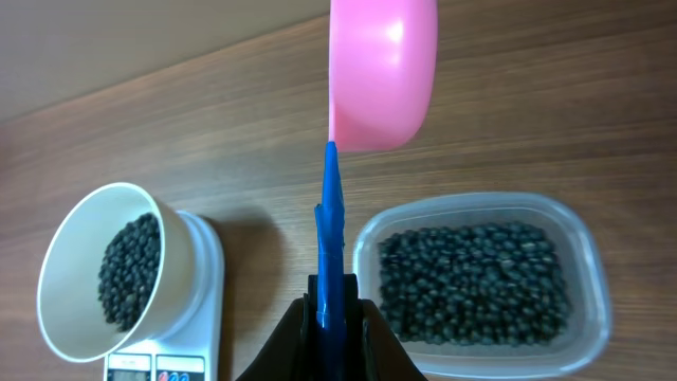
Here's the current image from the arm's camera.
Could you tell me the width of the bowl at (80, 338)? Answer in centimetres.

The bowl at (80, 338): about 16.6 cm.

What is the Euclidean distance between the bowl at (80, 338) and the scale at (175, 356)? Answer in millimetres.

roughly 90 mm

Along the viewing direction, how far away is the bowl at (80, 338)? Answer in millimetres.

Somewhere near 335 mm.

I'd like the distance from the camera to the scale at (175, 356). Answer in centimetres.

It's about 35.9 cm away.

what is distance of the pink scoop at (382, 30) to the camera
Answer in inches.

I'd say 4.5 in.

